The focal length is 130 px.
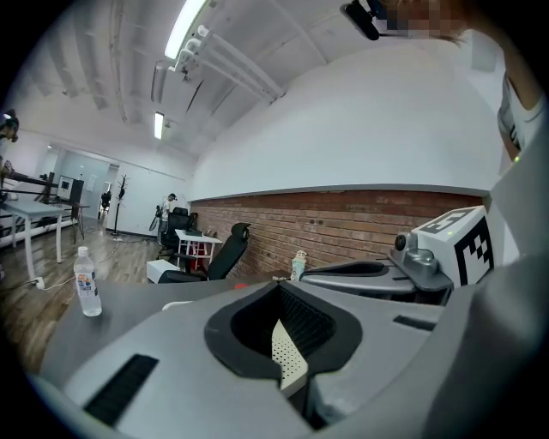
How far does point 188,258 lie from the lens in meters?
1.193

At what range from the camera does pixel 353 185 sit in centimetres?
69.9

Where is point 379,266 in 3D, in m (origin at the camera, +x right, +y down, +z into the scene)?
(0.117, 0.054, 0.119)

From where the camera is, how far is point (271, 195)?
1328 millimetres

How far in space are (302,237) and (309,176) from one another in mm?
468

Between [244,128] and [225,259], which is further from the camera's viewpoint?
[244,128]

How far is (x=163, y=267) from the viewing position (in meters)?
1.447

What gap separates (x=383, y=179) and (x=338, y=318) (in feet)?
2.612

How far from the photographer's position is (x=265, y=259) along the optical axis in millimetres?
1224

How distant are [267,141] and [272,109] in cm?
60.5

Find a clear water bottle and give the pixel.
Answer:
(87, 283)

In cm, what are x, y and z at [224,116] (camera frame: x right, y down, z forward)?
(-108.1, -213.8, 219.7)

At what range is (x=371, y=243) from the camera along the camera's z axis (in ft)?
2.218

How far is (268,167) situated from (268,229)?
24.14 inches

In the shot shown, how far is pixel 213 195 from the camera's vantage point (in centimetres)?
211.4

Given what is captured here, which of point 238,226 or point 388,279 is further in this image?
point 238,226

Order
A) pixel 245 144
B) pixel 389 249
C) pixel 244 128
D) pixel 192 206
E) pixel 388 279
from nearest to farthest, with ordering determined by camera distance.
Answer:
pixel 388 279 < pixel 389 249 < pixel 245 144 < pixel 244 128 < pixel 192 206

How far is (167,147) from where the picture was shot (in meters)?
3.269
